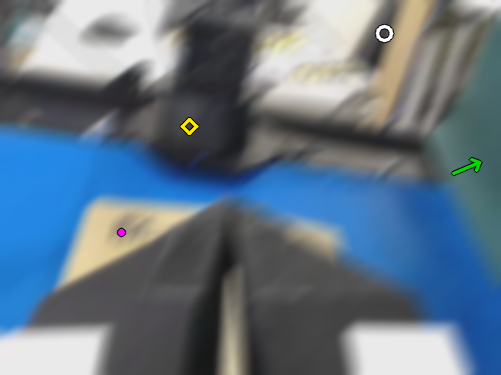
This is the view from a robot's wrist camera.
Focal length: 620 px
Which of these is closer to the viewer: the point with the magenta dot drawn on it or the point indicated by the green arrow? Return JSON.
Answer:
{"value": "point with the magenta dot drawn on it"}
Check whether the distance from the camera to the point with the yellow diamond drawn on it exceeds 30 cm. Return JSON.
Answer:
{"value": true}
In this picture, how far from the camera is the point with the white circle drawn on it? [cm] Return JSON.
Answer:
{"value_cm": 288.7}
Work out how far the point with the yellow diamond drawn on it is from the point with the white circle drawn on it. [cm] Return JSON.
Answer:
{"value_cm": 230.2}
